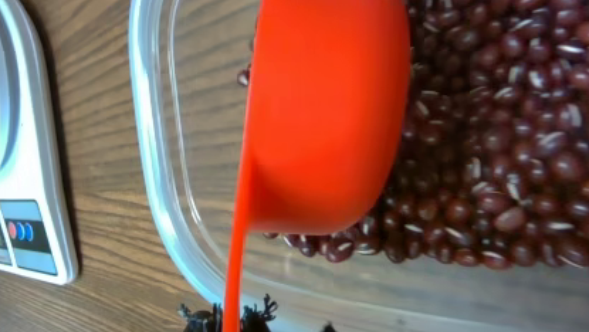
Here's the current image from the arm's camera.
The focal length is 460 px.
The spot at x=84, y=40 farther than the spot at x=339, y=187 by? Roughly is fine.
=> 168 millimeters
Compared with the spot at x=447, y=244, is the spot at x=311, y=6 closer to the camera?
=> yes
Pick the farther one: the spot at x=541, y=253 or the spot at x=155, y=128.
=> the spot at x=155, y=128
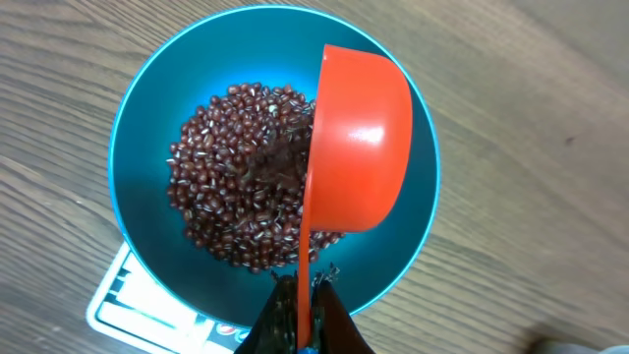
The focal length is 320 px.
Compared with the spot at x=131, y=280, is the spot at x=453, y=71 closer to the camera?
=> no
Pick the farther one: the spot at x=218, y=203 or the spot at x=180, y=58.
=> the spot at x=218, y=203
